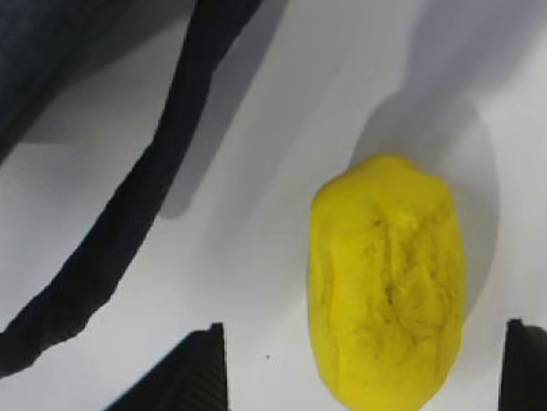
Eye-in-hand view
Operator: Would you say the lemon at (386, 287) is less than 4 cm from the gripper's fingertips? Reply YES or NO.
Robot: NO
